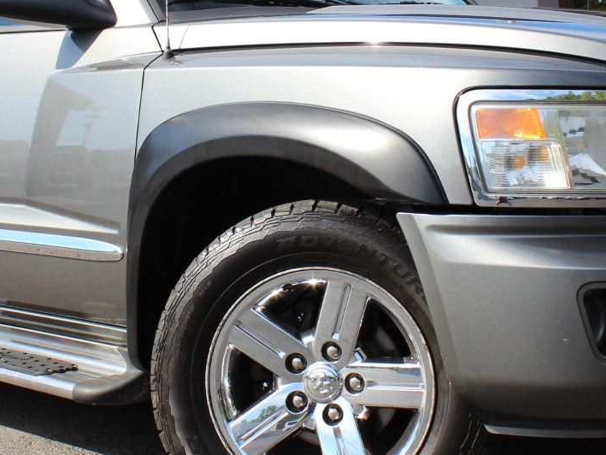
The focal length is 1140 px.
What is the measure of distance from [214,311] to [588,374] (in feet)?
3.03

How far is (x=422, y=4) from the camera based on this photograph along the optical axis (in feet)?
11.3

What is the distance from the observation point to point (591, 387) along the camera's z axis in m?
2.41

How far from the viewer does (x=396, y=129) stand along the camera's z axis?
2574 millimetres

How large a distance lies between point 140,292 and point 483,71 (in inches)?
44.6

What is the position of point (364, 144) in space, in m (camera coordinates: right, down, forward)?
(0.14, -0.19, 2.59)

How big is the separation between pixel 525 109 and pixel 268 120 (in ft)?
2.03

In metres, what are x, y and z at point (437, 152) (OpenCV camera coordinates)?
(0.29, -0.17, 2.52)

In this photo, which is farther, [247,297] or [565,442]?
[565,442]

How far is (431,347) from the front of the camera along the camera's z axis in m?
2.61

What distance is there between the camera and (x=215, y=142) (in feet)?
9.30

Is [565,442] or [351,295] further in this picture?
[565,442]

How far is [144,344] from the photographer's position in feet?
10.3

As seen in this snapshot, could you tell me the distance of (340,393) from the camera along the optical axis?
8.98ft

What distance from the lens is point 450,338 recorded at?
8.13ft

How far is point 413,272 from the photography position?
2.58m

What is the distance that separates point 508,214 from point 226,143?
740mm

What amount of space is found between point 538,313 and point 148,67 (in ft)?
4.30

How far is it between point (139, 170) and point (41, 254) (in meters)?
0.50

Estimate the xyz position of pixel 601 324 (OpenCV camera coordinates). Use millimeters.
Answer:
(611, 197, 2399)
